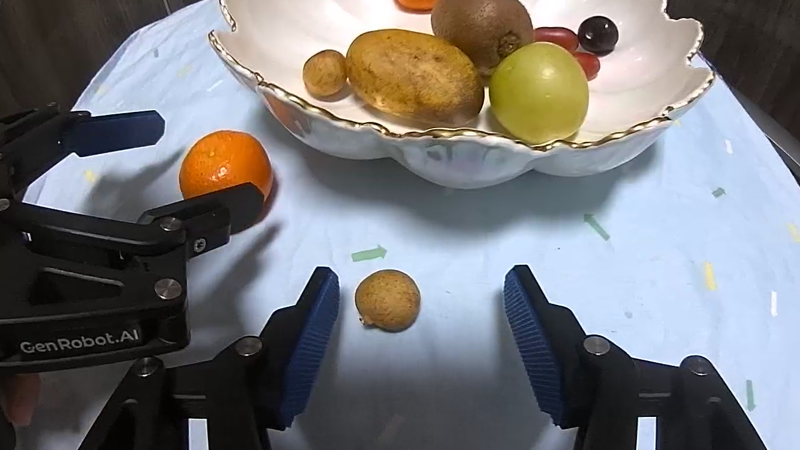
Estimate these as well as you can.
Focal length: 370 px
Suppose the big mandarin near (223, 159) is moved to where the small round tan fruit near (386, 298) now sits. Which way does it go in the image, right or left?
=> right
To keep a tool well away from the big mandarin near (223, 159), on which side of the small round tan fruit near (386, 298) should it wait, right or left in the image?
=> right
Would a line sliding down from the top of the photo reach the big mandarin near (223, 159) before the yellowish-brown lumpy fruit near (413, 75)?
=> no
